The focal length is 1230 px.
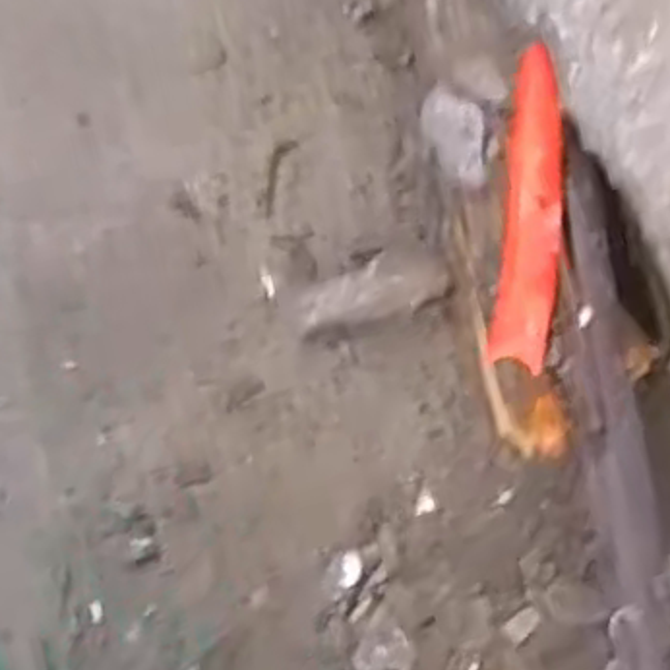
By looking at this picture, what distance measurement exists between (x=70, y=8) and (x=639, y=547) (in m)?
0.427

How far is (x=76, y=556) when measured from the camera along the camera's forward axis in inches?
21.69

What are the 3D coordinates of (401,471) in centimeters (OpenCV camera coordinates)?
(3.0, 6.1, 55.6)

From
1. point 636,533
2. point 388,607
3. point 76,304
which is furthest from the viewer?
point 76,304

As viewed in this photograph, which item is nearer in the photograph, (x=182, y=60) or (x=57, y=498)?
(x=57, y=498)

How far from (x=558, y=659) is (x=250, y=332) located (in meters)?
0.204

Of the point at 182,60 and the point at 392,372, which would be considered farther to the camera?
the point at 182,60

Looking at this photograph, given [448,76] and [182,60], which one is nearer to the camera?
[448,76]

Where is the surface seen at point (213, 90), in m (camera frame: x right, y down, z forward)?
(-0.061, -0.125, 0.631)

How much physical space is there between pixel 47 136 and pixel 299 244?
13.7cm

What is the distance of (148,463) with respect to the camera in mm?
564

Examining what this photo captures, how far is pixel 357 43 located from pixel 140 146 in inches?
4.86

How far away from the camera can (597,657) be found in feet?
1.719

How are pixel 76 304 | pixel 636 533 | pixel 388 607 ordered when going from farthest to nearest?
1. pixel 76 304
2. pixel 388 607
3. pixel 636 533

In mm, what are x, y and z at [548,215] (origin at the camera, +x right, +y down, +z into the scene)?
(80, -45, 454)

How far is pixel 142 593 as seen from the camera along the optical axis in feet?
1.781

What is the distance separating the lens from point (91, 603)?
542mm

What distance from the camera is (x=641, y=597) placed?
428 millimetres

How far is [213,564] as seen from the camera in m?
0.546

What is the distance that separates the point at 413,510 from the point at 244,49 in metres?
0.256

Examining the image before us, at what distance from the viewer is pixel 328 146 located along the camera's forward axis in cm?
62.1

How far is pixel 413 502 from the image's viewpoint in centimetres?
54.9

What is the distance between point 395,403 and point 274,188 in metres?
0.129
